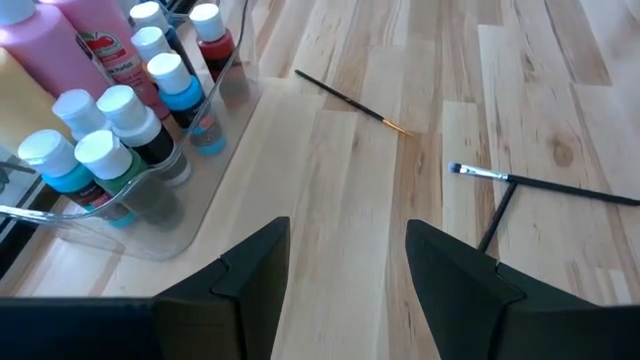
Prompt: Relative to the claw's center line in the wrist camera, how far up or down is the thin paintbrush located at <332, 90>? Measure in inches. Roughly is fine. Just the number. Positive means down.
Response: -1

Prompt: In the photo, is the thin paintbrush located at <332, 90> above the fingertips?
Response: Yes.

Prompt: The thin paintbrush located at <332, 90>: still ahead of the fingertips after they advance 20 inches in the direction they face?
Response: No.

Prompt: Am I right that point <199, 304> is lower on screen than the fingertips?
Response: Yes.

